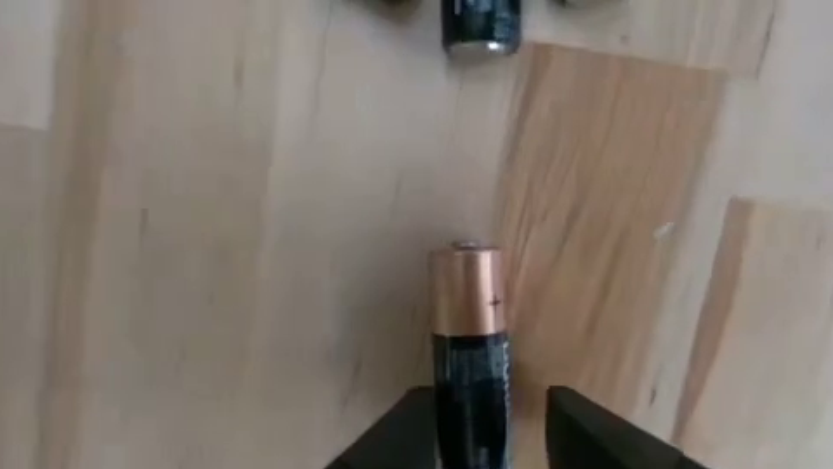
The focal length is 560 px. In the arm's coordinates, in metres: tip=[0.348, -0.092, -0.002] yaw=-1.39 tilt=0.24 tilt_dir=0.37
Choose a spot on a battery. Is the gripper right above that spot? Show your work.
Battery: pixel (465, 275)
Where the gripper would land: (498, 408)
Offset right in the image ≈ -0.006 m
Offset up in the image ≈ 0.027 m
Image right, in the arm's axes = (cos(yaw), sin(yaw)) = (cos(-1.39), sin(-1.39)) = (0.180, -0.984)
Image up, in the arm's axes = (-sin(yaw), cos(yaw)) = (0.984, 0.180)
Move = offset right × image right + offset up × image up = -0.006 × (0.180, -0.984) + 0.027 × (0.984, 0.180) = (0.025, 0.011) m
New position = tip + move = (0.348, -0.092) + (0.025, 0.011) = (0.373, -0.081) m
Length of the move = √(0.025² + 0.011²) = 0.027 m
Lined up (within 0.02 m)? 0.027 ≥ 0.02, so no
